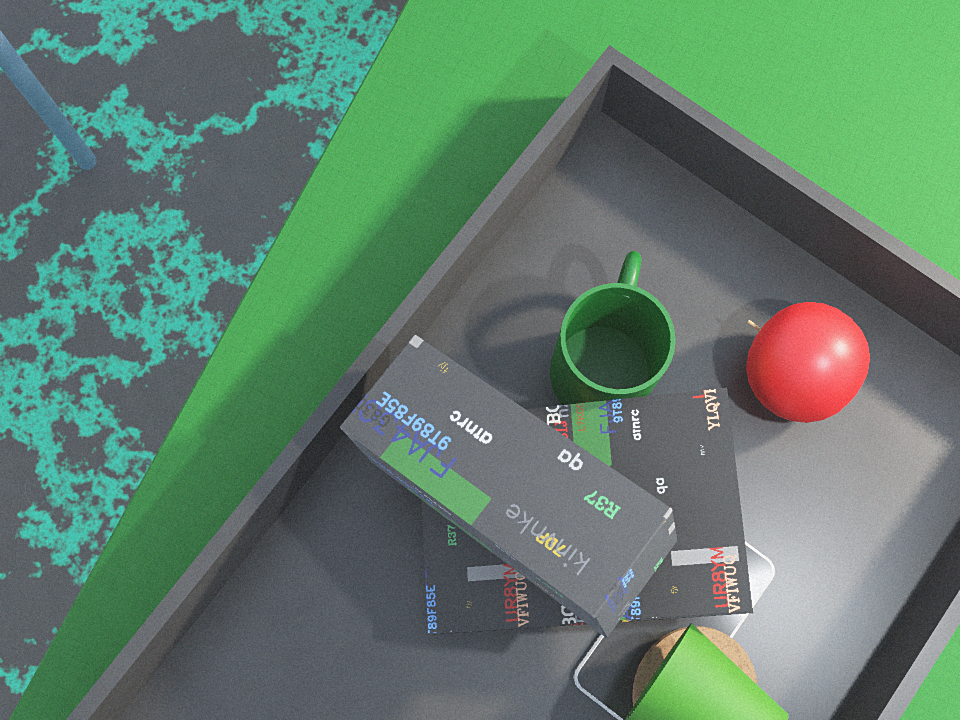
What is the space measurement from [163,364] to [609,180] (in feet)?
3.338

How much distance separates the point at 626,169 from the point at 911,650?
38.6 centimetres

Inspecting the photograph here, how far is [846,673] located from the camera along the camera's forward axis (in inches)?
30.18

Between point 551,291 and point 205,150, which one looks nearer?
point 551,291

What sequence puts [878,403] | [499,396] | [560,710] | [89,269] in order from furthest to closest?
[89,269] → [878,403] → [560,710] → [499,396]

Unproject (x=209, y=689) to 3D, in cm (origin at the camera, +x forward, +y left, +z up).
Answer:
(75.9, 17.9, -21.8)

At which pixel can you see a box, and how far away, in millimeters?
[513,484], 651 millimeters

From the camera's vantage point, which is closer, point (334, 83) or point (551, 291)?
point (551, 291)

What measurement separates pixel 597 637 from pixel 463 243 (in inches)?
10.98

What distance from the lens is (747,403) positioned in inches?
31.92

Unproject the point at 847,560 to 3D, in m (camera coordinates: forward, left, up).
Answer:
(0.785, -0.252, -0.137)

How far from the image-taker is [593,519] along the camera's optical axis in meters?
0.634

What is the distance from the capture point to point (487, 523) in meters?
0.645

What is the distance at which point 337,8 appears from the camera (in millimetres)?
1833

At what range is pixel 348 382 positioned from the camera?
73.7 centimetres

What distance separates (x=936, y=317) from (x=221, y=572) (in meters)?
0.516

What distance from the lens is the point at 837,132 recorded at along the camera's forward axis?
34.09 inches

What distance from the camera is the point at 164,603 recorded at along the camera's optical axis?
0.702 meters
